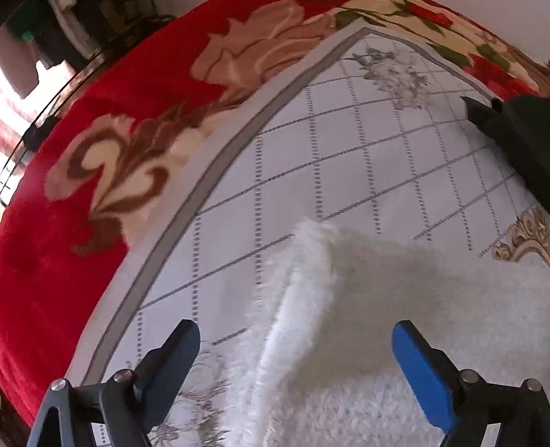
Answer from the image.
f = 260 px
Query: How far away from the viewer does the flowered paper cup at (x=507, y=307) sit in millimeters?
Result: This photo doesn't show any flowered paper cup.
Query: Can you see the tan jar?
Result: No
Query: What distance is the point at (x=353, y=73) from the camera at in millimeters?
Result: I'd say 312 millimetres.
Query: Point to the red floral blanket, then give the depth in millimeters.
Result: (x=81, y=216), 236 millimetres
